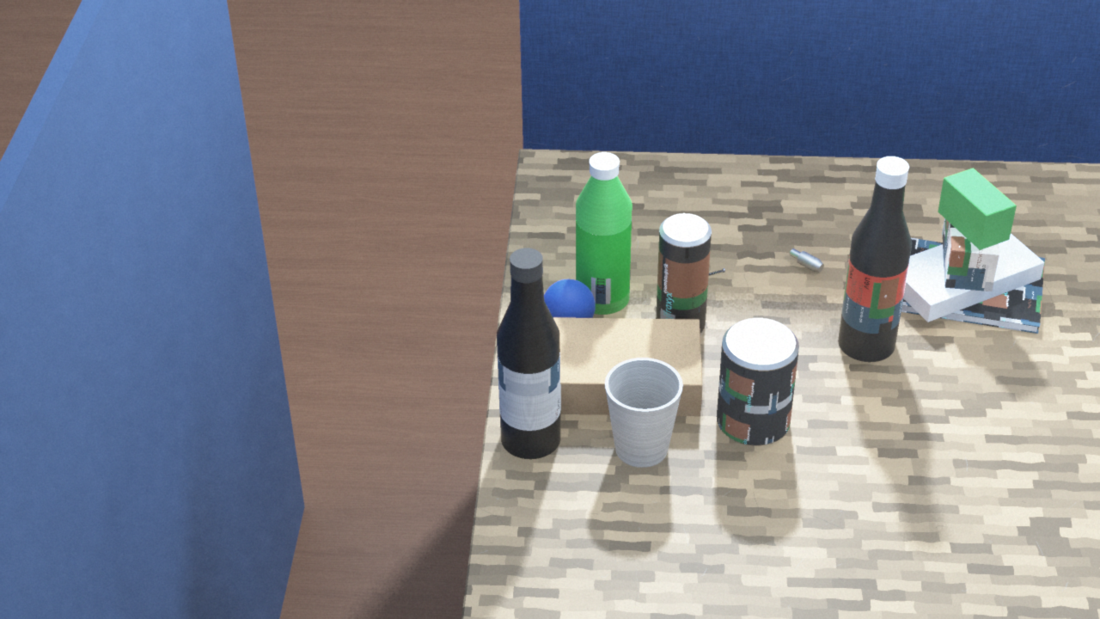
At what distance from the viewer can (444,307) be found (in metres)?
2.886

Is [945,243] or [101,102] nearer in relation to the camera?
[101,102]

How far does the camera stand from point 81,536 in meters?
1.516

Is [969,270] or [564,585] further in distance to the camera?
[969,270]

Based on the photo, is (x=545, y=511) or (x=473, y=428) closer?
(x=545, y=511)

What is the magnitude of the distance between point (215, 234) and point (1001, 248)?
88.1 cm

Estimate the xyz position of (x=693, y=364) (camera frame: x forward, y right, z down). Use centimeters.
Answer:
(172.4, 14.5, 5.5)

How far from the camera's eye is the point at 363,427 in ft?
8.765

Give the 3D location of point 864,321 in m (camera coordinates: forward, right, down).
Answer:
(1.754, 0.322, 0.013)

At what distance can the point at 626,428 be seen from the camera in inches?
64.52

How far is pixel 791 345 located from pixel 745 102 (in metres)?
0.655

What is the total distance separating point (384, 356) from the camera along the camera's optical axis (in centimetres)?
279.5

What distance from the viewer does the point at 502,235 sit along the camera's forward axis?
9.940 ft

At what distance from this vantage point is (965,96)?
2.200 m

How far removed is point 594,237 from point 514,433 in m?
0.240

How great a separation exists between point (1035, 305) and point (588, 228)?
492 millimetres

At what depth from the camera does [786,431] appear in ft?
5.585
